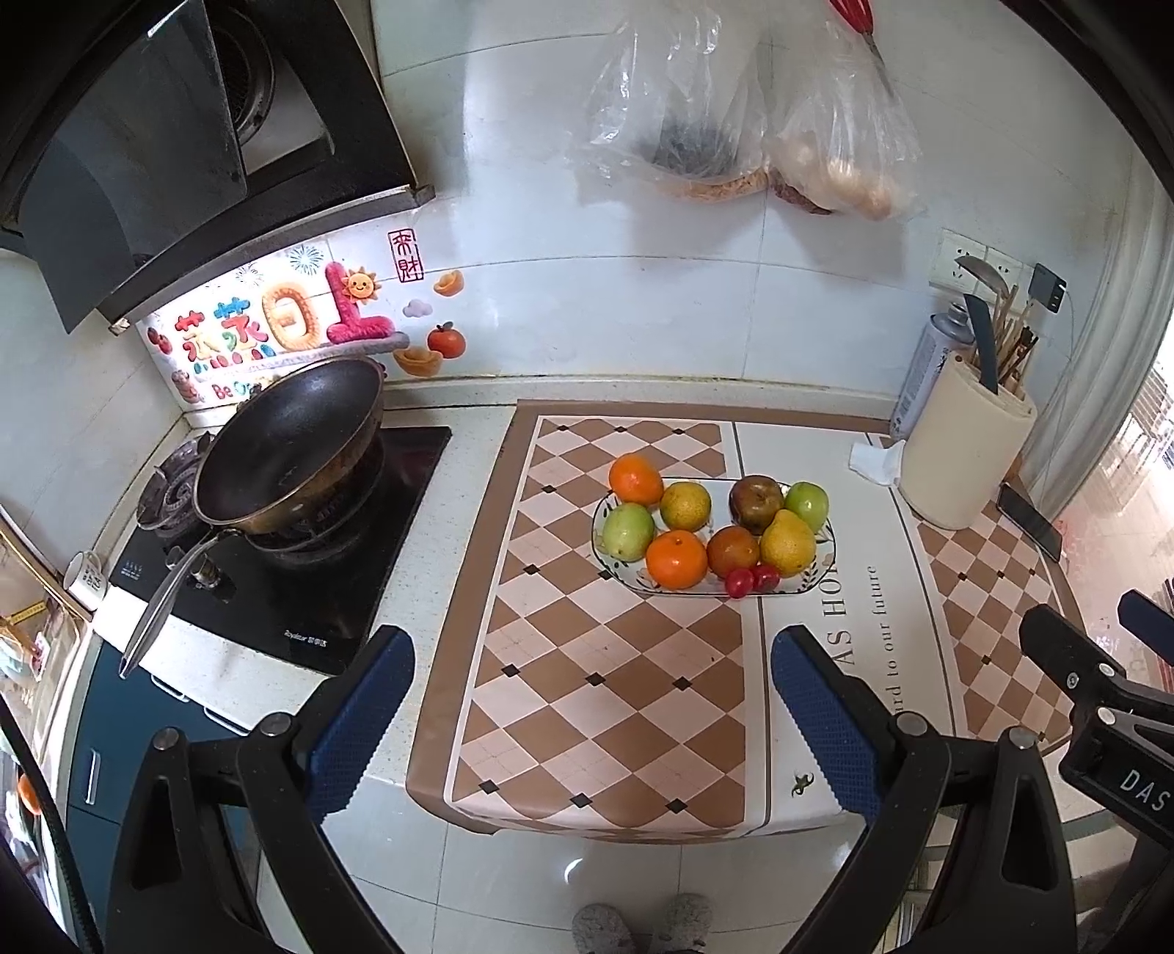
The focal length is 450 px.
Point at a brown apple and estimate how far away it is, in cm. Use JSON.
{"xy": [756, 498], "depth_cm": 46.1}
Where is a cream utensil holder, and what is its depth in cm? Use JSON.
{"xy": [968, 435], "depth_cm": 39.1}
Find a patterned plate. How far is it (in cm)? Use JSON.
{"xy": [629, 574], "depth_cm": 46.5}
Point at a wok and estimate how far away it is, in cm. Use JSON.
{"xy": [295, 439], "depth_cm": 56.9}
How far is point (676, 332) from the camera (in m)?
0.592
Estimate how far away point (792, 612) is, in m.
0.436
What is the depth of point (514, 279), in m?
0.549
